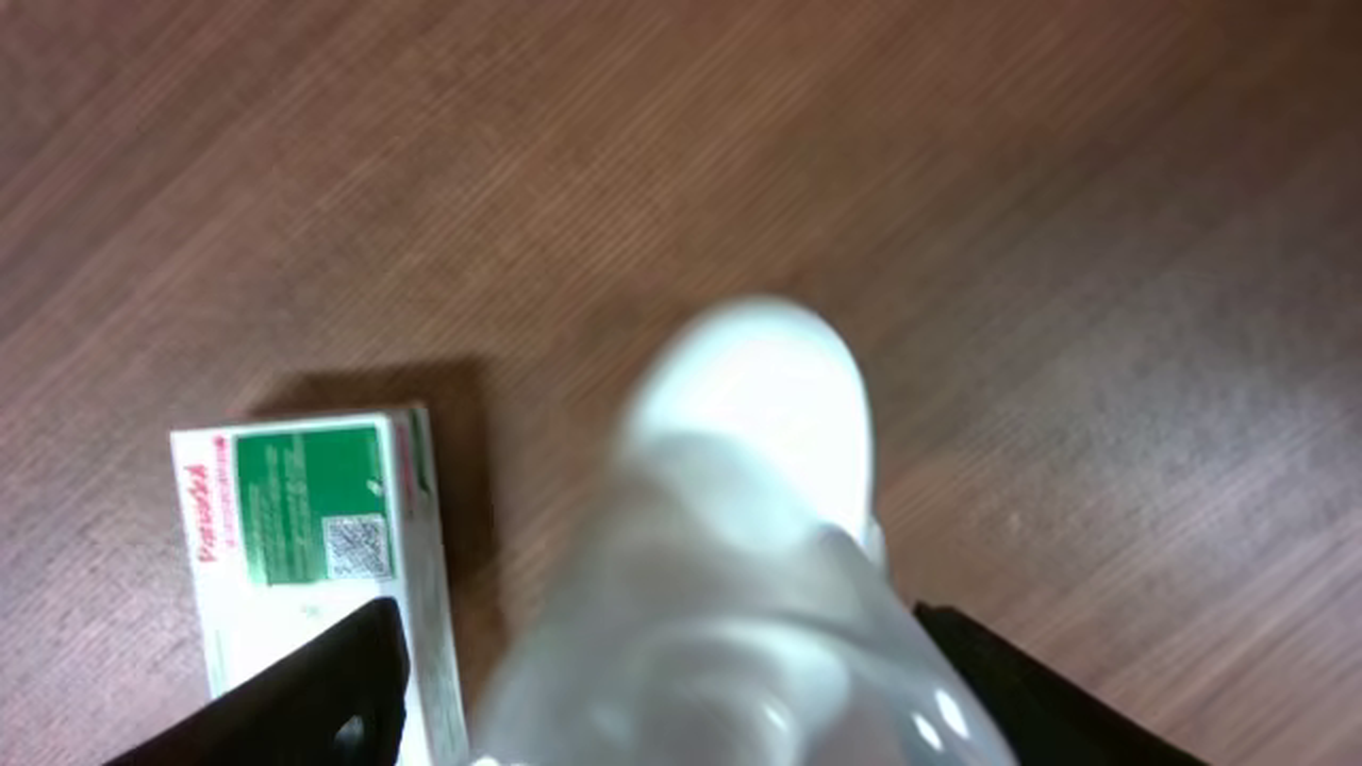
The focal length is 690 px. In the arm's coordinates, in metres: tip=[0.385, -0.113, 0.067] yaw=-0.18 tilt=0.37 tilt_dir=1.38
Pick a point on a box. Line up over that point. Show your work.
Box: at (309, 509)
Spot straight below the gripper: (674, 502)
Offset right in the picture: about -0.080 m
Offset up in the picture: about 0.004 m
Picture right, in the arm's axes = (cos(yaw), sin(yaw)) = (cos(-0.18), sin(-0.18)) = (0.984, -0.179)
Picture up, in the arm's axes = (-sin(yaw), cos(yaw)) = (0.179, 0.984)
Move = offset right * picture right + offset up * picture up = -0.080 * (0.984, -0.179) + 0.004 * (0.179, 0.984) = (-0.078, 0.018) m
Target = tip + move = (0.385, -0.113) + (-0.078, 0.018) = (0.307, -0.095) m
Distance to move = sqrt((-0.078)^2 + 0.018^2) = 0.080 m
Lined up already (within 0.02 m)? 0.080 >= 0.02, so no
